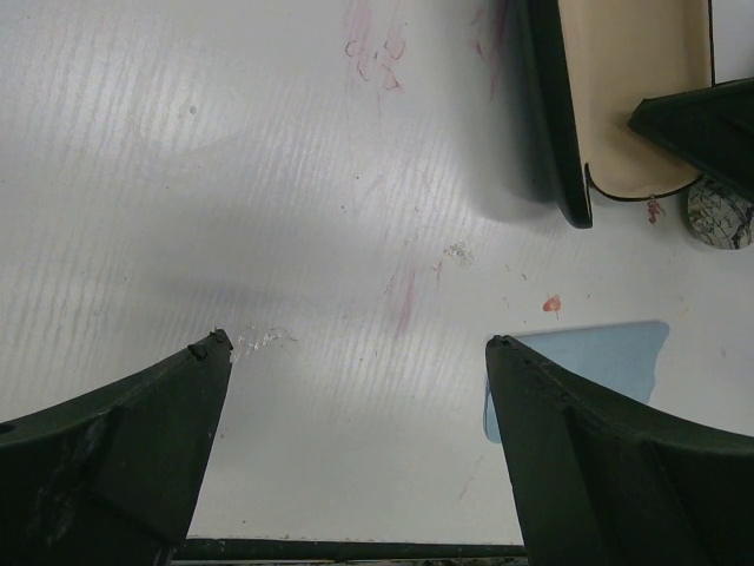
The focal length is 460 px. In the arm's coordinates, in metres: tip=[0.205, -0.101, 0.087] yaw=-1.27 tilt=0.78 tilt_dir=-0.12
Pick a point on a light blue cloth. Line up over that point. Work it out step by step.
Light blue cloth: at (616, 356)
Where the gripper would land: (307, 302)
Offset right in the picture ≈ 0.203 m
Offset up in the picture ≈ -0.052 m
Picture right, in the arm's axes = (cos(yaw), sin(yaw)) = (cos(-1.27), sin(-1.27)) = (0.296, -0.955)
Picture up, in the arm's axes = (-sin(yaw), cos(yaw)) = (0.955, 0.296)
Move = offset right * picture right + offset up * picture up = 0.203 * (0.296, -0.955) + (-0.052) * (0.955, 0.296) = (0.010, -0.209) m
Goal = tip + move = (0.205, -0.101) + (0.010, -0.209) = (0.215, -0.310) m
Length of the move = sqrt(0.010^2 + (-0.209)^2) = 0.209 m
Lined up before the move (within 0.02 m)? 0.209 >= 0.02, so no
